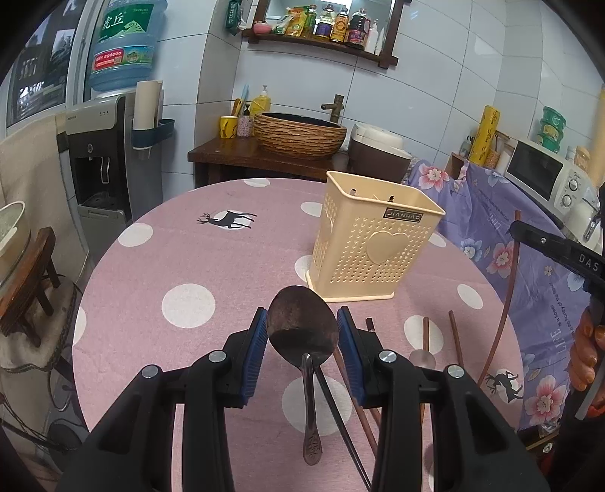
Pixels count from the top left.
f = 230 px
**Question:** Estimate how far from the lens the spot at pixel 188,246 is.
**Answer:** Around 0.338 metres.

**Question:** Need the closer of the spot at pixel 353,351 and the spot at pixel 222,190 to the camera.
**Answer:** The spot at pixel 353,351 sits closer.

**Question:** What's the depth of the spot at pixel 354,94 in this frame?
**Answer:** I'd say 0.960 metres.

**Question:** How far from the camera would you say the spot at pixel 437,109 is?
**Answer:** 0.945 metres from the camera.

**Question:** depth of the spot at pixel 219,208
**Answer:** About 0.442 metres from the camera.

